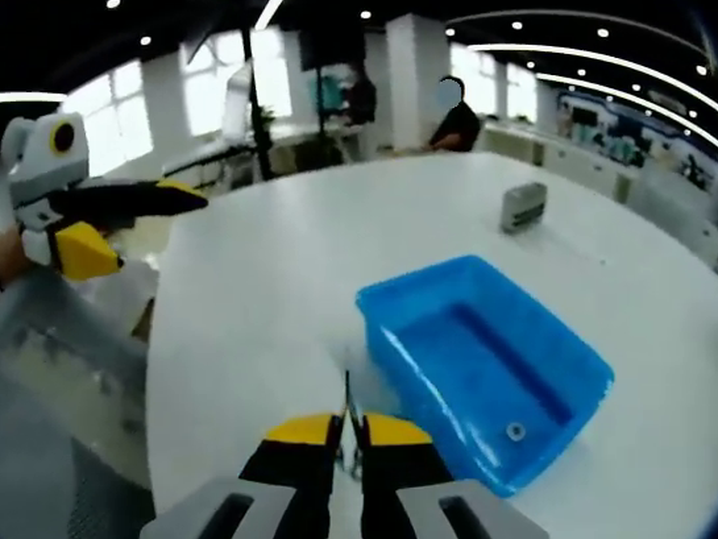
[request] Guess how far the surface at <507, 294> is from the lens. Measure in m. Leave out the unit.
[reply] 0.21
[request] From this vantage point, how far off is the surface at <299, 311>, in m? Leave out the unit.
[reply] 0.27
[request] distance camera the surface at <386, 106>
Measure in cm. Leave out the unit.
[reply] 386
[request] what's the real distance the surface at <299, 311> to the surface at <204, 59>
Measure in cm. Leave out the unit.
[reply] 418
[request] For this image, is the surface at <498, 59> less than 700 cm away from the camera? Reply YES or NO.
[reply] YES.
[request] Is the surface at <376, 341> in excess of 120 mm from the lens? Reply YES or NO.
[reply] YES.
